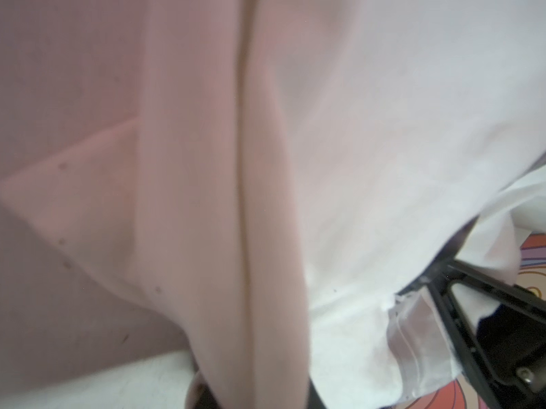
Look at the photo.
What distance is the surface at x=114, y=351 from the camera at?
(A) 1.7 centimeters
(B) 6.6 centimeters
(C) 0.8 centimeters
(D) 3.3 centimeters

B

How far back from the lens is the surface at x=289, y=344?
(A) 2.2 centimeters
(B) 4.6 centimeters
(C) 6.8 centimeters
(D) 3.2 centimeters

C

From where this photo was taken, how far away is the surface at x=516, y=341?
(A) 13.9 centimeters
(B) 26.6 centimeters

A

